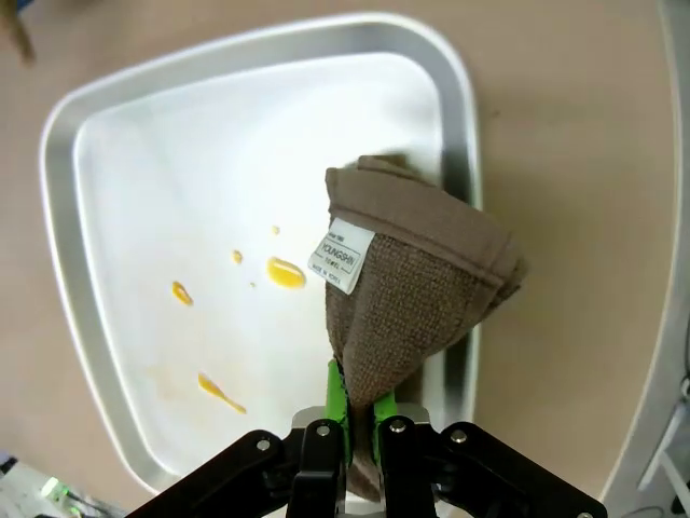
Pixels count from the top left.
Depth to the tray at (161, 183), please.
~239 millimetres.

What is the direct line distance between the stains at (285, 271) and the labelled cloth at (409, 303)?
~138 millimetres.

Give the 3D distance separating the point at (319, 446) and the tray at (161, 183).
~213 millimetres.

Checking: how far is the point at (646, 377) from my camera right now?
~217 millimetres.

Give the depth of the labelled cloth at (409, 303) relative to the camera.
~114 millimetres.

Depth to the stains at (285, 271), please.
~240 millimetres.

Find the distance between the point at (360, 394) and the camera.
~117 millimetres.

How far does the point at (222, 277) lie from the point of view of this shot?
~249 millimetres.

